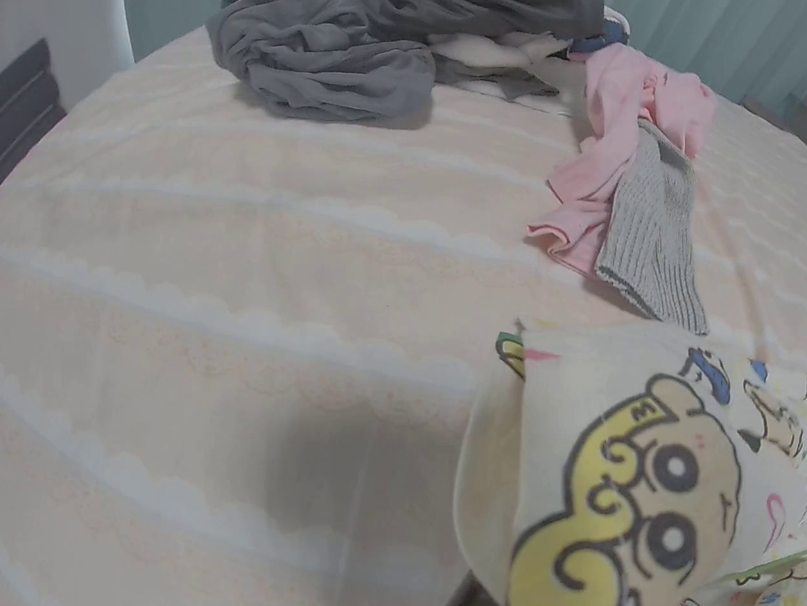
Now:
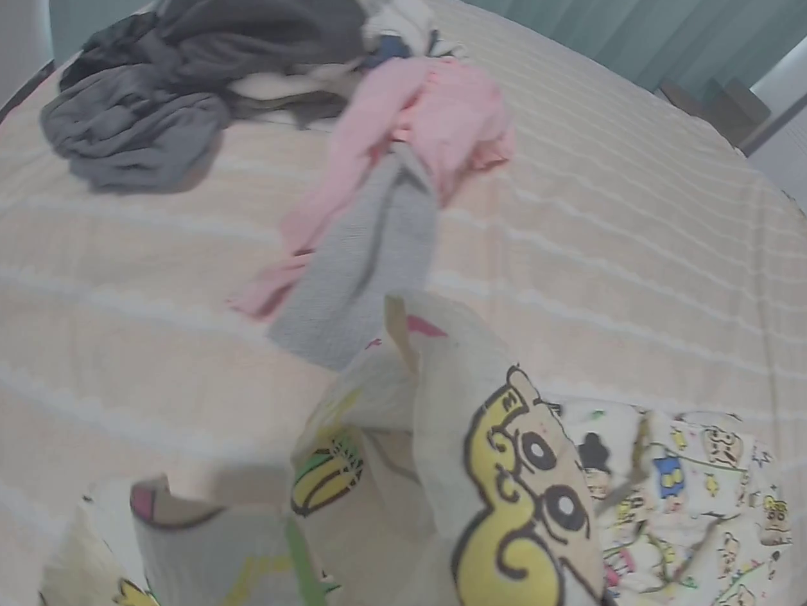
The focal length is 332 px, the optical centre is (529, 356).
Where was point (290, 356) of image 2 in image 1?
[600, 301]
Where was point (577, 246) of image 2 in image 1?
[768, 238]
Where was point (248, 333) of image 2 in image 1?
[548, 271]
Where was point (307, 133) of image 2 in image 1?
[518, 106]
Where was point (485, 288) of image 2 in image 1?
[729, 263]
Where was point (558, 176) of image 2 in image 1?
[728, 176]
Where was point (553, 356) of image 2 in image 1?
[791, 332]
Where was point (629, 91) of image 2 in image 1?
[729, 107]
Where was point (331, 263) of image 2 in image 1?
[638, 210]
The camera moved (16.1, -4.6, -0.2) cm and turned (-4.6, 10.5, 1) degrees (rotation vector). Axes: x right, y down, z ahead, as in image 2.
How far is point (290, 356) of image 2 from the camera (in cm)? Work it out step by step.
In image 1: (600, 301)
Lens distortion: too large to triangulate
Estimated depth ≈ 18.8 cm
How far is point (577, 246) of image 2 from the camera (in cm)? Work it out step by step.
In image 1: (768, 238)
Lens distortion: too large to triangulate
Estimated depth ≈ 36.0 cm
